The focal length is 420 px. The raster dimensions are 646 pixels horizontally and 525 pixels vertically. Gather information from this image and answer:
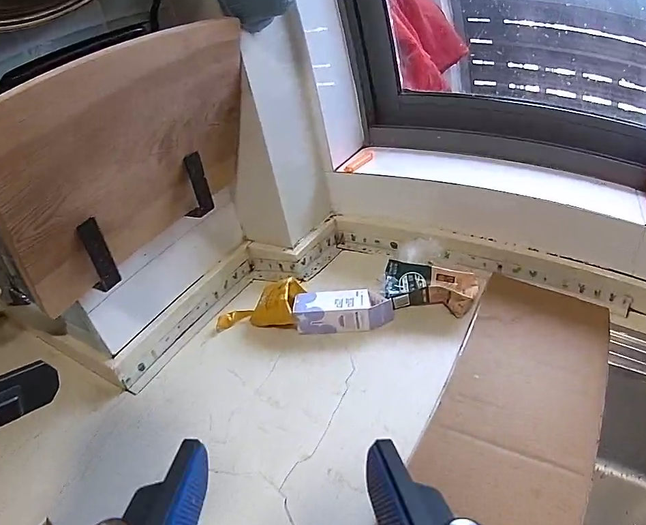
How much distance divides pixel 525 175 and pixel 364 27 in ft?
1.09

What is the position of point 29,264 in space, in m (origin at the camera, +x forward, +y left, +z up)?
(0.299, 0.253, 0.009)

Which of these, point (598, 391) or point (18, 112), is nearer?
point (18, 112)

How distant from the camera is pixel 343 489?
31.2cm

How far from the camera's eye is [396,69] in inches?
24.24

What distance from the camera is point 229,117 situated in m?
0.47

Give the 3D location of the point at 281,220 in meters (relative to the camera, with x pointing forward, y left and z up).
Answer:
(0.558, 0.055, 0.057)

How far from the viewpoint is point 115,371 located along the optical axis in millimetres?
435

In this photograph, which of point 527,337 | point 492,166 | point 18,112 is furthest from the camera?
point 492,166

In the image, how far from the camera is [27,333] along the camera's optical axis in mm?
605

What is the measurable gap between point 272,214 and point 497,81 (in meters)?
1.06

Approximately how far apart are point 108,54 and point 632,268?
1.948ft

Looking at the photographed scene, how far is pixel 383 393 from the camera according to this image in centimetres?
39.4

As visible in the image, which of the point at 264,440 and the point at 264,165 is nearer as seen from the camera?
the point at 264,440

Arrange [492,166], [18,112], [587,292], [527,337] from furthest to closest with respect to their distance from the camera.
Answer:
[492,166]
[587,292]
[527,337]
[18,112]

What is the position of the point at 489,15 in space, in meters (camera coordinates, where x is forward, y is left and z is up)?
(1.071, -0.527, 0.797)

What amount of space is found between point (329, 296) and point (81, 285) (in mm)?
273

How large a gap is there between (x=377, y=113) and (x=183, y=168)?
0.36 meters

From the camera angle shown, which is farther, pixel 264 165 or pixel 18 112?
pixel 264 165

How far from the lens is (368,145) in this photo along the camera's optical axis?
66.0 centimetres

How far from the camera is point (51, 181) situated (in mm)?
288

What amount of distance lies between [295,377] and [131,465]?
20.0 cm

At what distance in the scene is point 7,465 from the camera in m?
0.37
